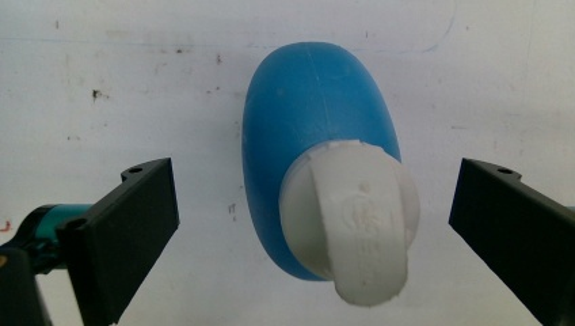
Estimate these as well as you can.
does the camera sit more than 60 cm from the surface at (228,105)
(yes/no) Answer: no
What is the true 3D distance from the surface at (414,52) to the surface at (94,148), in centimeters? Reply in plain English. Answer: My estimate is 28 cm.
What's the z-distance of the surface at (414,52) from the camera, in centimeters? Reply in plain English. Answer: Looks like 25 cm.
How far is the surface at (252,288) to the surface at (228,105), in centimeters? Reply in plain English. Answer: Roughly 17 cm.
Say the depth of the surface at (94,148). Answer in centimeters. Reply in plain English. Answer: That's 24 cm.
Work out how far the surface at (482,86) is from the camera's viewpoint. Answer in centimeters. Reply in plain English. Answer: About 26 cm from the camera.
Please tell me the depth of the surface at (282,307) as seen from the camera. Answer in centimeters. Reply in plain English. Answer: Looks like 28 cm.
